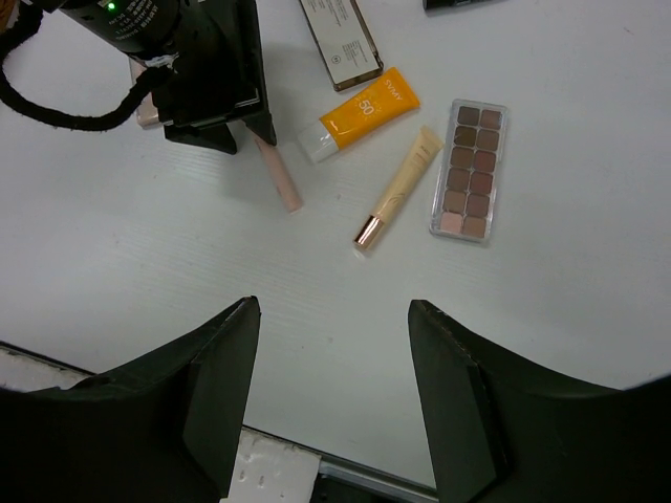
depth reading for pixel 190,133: 12.7 in
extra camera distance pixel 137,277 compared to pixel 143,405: 12.7 in
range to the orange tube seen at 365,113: 14.8 in
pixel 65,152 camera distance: 16.2 in
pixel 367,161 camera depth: 15.2 in
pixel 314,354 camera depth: 14.3 in
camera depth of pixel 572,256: 14.2 in
